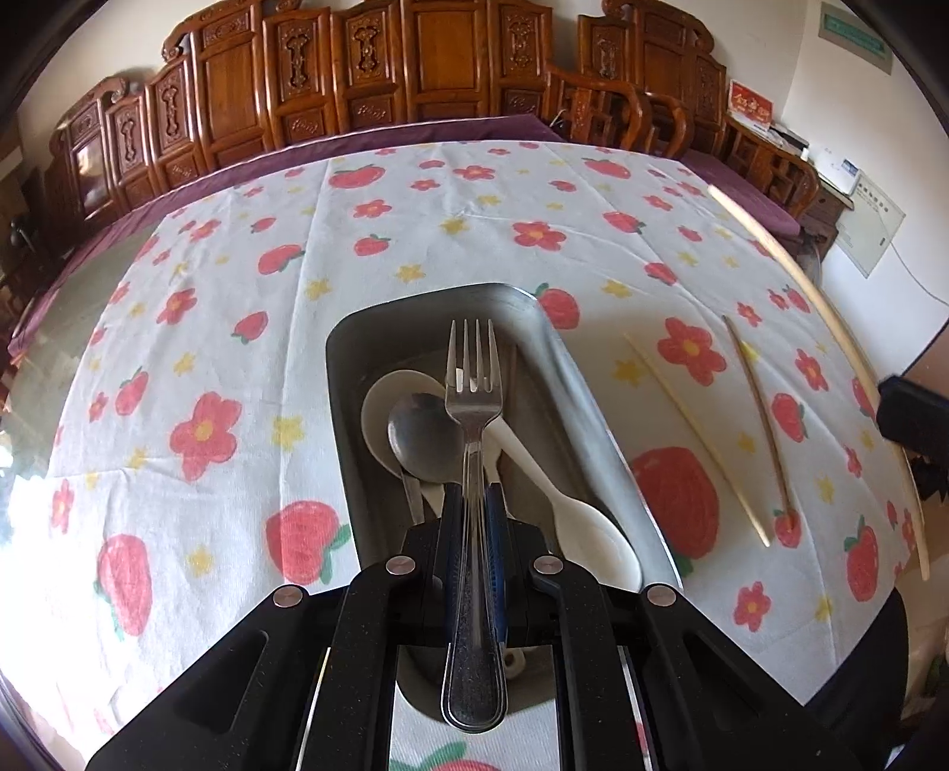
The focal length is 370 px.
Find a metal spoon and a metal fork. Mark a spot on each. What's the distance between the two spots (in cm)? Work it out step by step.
Metal spoon: pixel (422, 436), depth ≈ 18.2 cm
Metal fork: pixel (472, 386), depth ≈ 16.6 cm
Difference across the image ≈ 3.5 cm
Depth difference = 18.2 - 16.6 = 1.6 cm
Straight-line distance = √(difference across the image² + depth difference²) = √(3.5² + 1.6²) = 3.8 cm
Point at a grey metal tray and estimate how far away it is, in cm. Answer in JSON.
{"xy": [554, 394], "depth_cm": 21.2}
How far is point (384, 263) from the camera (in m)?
0.302
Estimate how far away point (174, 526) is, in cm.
17.2
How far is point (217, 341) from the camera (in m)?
0.253
